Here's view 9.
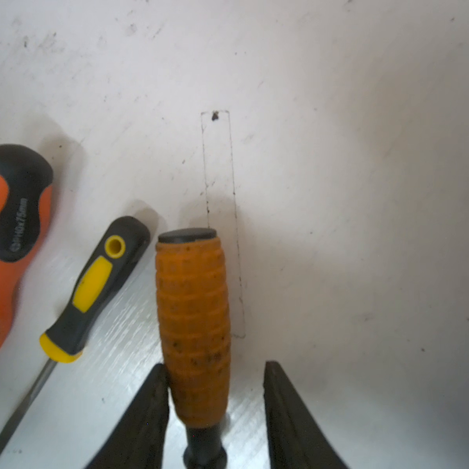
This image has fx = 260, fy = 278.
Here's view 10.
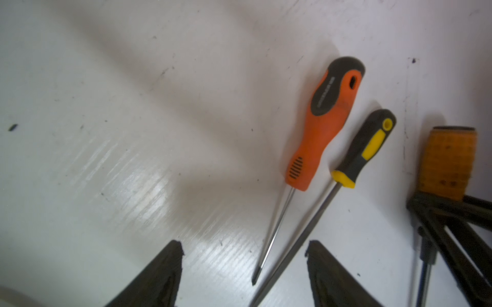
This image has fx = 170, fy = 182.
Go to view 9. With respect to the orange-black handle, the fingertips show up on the right side of the frame.
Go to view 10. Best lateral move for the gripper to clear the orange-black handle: left.
